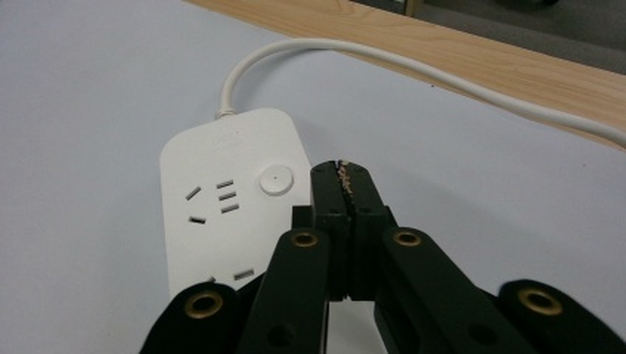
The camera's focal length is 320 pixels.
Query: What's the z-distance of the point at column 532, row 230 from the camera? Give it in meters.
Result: 0.150 meters
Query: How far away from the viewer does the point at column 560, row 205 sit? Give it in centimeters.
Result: 15.6 centimeters
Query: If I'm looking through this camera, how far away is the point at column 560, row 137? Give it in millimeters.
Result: 178 millimeters
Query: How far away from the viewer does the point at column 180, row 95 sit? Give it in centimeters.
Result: 22.2 centimeters
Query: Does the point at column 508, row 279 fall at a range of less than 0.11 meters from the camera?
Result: no
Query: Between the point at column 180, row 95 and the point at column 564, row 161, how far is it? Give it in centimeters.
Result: 23.6 centimeters
